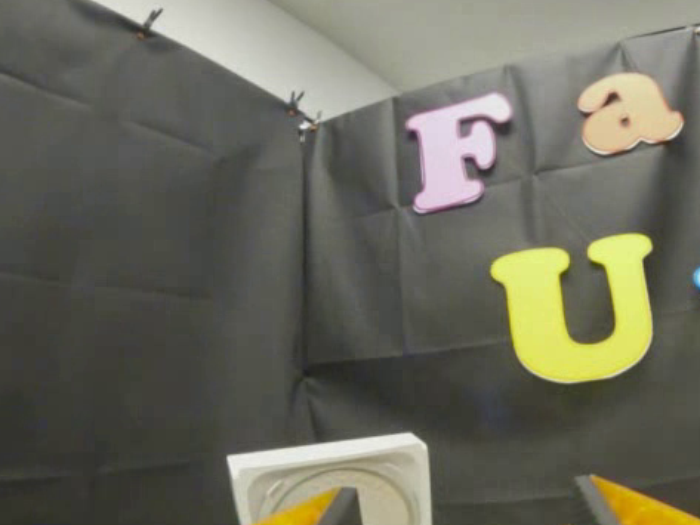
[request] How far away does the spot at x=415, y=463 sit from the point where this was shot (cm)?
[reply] 58.4
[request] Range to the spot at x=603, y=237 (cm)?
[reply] 94.1
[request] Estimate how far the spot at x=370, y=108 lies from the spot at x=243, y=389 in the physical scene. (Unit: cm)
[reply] 104.5
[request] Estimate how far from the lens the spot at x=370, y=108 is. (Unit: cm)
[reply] 148.4
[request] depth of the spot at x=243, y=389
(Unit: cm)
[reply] 114.0
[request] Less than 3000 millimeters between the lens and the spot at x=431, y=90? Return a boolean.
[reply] True
